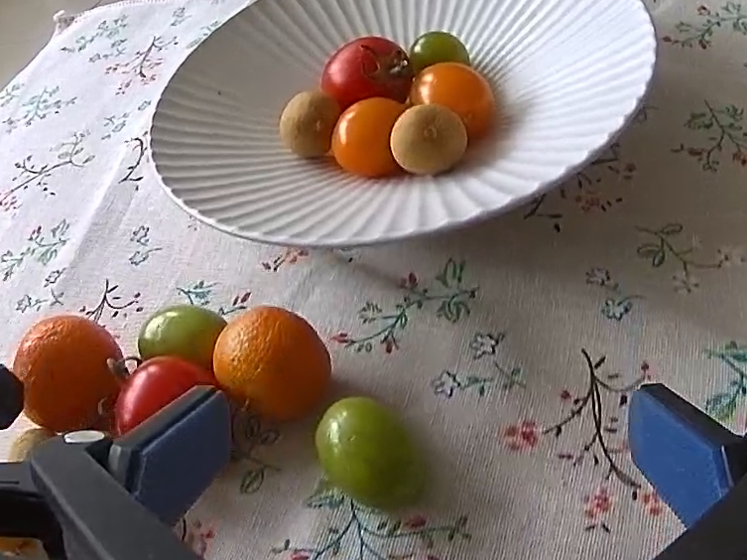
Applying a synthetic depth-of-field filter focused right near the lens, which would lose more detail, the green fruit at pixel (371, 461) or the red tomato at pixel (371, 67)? the red tomato
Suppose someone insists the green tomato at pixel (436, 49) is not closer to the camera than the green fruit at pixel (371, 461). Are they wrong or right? right
